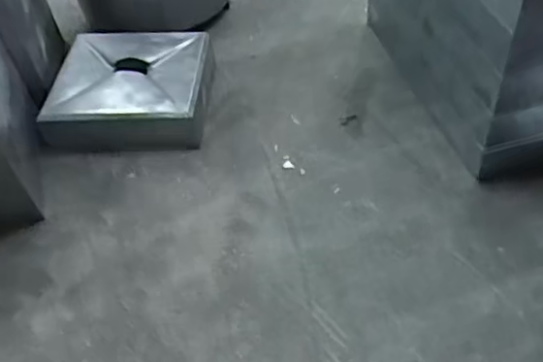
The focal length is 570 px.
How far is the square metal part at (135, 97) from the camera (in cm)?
52.6
